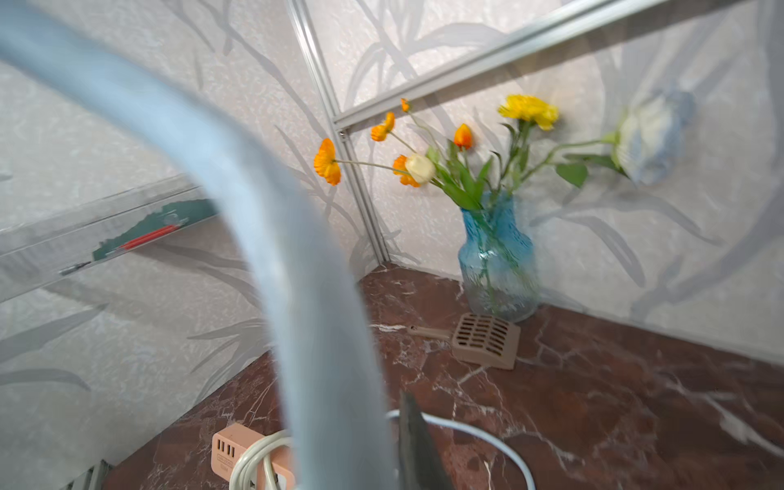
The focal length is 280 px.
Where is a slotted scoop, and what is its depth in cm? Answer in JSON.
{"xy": [483, 339], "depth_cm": 43.8}
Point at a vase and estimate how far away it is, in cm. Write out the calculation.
Location: (496, 250)
Edges: (487, 205), (507, 320)
Size in the image = √((507 - 487)² + (320 - 205)²) = 117 px
Actual size ≈ 19.2 cm
Depth = focal length · actual size / size in the image = 280 · 19.2 / 117 = 45.9 cm
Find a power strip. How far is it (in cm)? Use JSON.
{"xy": [232, 441], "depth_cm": 36.6}
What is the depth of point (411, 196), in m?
0.673
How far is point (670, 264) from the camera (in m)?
0.369
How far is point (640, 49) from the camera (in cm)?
30.3
